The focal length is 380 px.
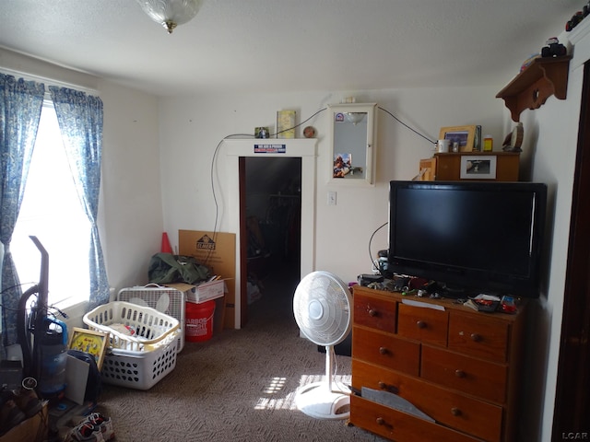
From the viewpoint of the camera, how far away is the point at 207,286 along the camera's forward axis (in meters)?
3.30

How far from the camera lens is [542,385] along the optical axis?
1.82 m

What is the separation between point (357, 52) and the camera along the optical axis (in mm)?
2135

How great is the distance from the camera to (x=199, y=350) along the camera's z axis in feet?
10.4

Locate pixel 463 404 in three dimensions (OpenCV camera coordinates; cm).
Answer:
(83, 90, 188)

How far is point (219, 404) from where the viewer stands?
8.07 ft

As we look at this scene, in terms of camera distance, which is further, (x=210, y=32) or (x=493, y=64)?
(x=493, y=64)

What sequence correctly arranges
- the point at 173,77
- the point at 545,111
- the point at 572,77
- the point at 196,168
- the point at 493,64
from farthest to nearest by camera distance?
the point at 196,168 → the point at 173,77 → the point at 493,64 → the point at 545,111 → the point at 572,77

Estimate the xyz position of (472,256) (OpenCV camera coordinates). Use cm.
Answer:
(93, 19, 200)

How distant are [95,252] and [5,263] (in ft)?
2.20

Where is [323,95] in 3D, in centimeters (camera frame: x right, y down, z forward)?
(23, -105, 320)

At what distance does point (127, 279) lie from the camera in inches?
130

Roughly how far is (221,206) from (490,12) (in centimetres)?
258

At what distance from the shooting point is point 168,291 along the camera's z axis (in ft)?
10.4

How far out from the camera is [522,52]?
2082 mm

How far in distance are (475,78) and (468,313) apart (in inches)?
67.9

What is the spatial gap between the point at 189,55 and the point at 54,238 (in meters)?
1.62

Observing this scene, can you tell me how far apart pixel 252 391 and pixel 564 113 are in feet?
7.83

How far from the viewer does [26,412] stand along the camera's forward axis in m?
1.95

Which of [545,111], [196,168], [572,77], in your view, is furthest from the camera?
[196,168]

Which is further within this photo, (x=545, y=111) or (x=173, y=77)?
(x=173, y=77)

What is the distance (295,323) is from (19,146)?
2.60 meters
